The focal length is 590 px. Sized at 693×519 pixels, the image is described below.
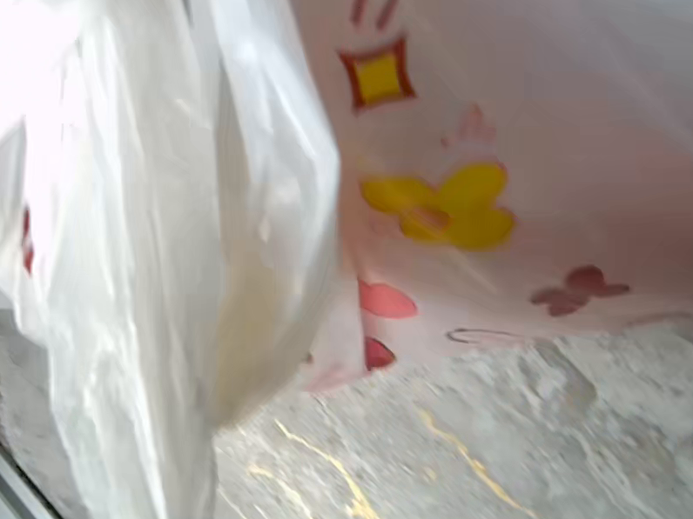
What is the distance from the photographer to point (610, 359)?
0.793 ft

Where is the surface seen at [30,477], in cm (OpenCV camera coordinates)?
(-18.6, 12.2, 31.4)

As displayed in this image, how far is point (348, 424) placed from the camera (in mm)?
264

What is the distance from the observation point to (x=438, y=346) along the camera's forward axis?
257 millimetres

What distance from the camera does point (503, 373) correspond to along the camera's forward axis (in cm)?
25.0

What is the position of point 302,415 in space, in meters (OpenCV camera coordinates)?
(-0.022, 0.066, 0.270)

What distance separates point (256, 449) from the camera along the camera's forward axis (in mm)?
274

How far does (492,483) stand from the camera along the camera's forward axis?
24.8 cm

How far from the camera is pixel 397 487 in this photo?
25.6 centimetres

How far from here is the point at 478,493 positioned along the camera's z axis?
0.248 meters
